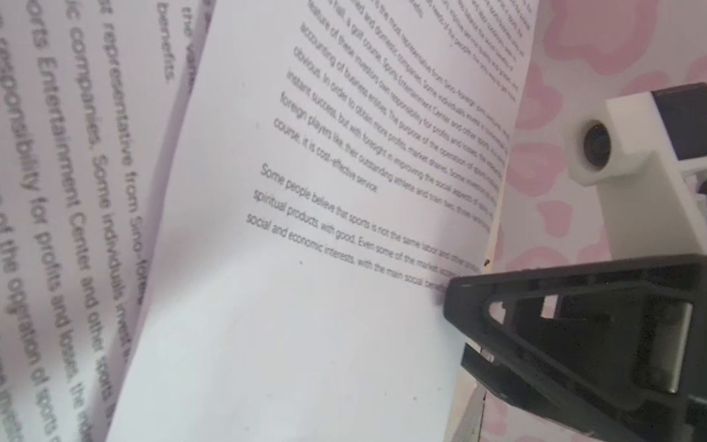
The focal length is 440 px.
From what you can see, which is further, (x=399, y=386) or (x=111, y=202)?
(x=399, y=386)

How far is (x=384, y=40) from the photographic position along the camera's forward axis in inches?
6.28

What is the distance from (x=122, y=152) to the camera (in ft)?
0.267

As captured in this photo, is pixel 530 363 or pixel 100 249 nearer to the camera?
pixel 100 249

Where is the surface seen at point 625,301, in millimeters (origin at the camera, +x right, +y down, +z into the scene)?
(94, 28, 182)

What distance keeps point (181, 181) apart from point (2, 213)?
3.8 cm

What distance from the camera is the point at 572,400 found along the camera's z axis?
0.172 metres

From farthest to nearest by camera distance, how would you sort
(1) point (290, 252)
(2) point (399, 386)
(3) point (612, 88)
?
(3) point (612, 88) → (2) point (399, 386) → (1) point (290, 252)

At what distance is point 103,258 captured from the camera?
0.080 m

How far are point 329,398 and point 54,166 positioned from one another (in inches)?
4.62

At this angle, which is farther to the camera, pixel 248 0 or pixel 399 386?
pixel 399 386

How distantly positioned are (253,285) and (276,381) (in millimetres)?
32

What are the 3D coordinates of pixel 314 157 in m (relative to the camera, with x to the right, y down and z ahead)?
(-0.013, -0.017, 0.135)

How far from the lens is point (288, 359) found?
0.135m

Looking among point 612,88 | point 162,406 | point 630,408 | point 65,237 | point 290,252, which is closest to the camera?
point 65,237

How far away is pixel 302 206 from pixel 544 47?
38.4 centimetres

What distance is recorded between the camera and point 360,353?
0.552ft

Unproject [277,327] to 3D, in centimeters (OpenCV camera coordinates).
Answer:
(-2.3, 3.0, 12.9)

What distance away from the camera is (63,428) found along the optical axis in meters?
0.076

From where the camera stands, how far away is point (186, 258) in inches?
3.88

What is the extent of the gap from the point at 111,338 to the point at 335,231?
8.0cm

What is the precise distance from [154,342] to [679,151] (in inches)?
8.81

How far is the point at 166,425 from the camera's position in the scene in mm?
99
